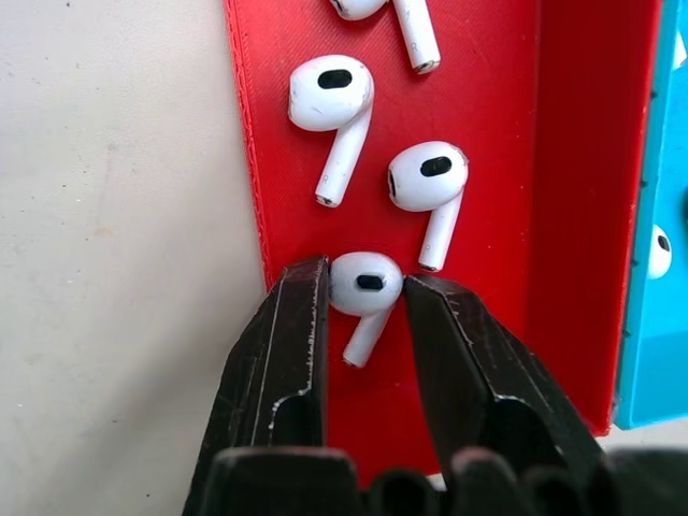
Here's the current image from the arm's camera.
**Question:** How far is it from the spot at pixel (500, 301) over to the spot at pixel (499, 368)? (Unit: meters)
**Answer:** ~0.052 m

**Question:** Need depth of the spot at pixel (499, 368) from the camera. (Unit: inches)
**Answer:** The depth is 2.5 in.

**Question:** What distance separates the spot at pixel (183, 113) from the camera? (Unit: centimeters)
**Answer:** It's about 9.2 cm away.

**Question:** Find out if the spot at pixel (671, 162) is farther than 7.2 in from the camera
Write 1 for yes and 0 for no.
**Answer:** 0

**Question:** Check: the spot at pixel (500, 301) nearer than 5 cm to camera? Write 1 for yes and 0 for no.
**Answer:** 0

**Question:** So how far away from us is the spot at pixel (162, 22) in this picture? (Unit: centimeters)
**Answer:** That's 8.7 cm.

